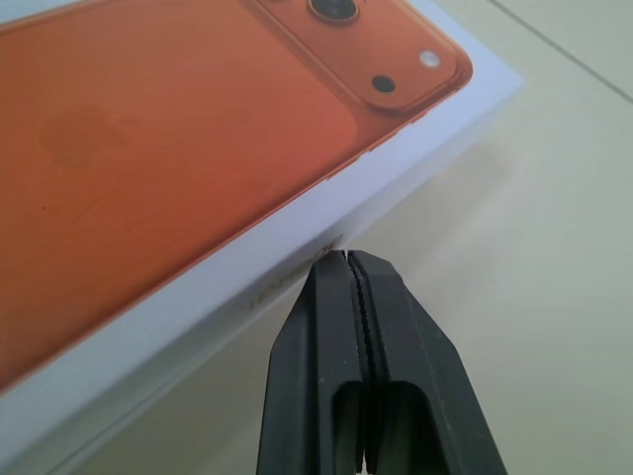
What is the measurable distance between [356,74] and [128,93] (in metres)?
0.06

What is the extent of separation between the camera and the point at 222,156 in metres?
0.09

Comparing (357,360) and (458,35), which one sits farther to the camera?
(458,35)

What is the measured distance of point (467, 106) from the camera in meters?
0.11

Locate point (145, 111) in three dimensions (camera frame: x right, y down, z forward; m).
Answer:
(-0.040, -0.031, 0.094)

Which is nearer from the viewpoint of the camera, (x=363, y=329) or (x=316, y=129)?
(x=363, y=329)

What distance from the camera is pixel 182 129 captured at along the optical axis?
0.308 feet

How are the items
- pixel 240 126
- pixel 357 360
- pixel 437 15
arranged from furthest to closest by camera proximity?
pixel 437 15 > pixel 240 126 > pixel 357 360

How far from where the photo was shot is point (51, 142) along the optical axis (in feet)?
0.28

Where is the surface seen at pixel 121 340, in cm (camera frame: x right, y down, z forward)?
(-3.5, 1.9, 7.0)

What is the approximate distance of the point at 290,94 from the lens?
10.3cm

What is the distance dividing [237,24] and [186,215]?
0.06 meters

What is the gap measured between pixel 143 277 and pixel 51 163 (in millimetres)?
34

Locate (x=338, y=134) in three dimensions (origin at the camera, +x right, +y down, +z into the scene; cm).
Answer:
(0.7, -2.6, 9.9)

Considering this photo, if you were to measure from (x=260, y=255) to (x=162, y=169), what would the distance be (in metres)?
0.03

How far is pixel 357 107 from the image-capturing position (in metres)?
0.10

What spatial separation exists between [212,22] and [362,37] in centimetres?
4.4

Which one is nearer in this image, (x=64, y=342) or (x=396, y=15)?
(x=64, y=342)

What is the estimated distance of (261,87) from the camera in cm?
10.3

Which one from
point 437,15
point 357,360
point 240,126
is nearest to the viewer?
point 357,360

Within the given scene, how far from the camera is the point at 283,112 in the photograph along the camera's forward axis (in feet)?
0.33

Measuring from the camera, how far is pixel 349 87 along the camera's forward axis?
0.350 ft
